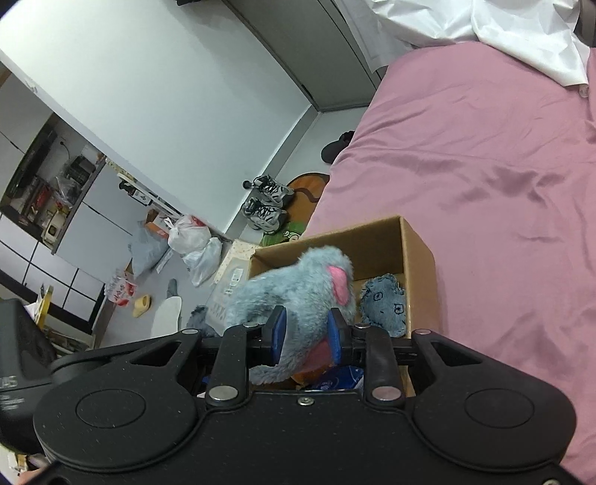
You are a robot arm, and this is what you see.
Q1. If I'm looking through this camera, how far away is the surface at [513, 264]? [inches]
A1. 7.6 in

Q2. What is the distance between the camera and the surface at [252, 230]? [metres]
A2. 1.271 m

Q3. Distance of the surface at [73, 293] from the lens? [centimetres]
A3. 194.2 cm

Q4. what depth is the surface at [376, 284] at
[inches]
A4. 9.8 in

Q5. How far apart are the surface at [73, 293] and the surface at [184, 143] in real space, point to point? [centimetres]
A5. 210.7 cm

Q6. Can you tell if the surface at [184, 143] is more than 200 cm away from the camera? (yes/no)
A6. No

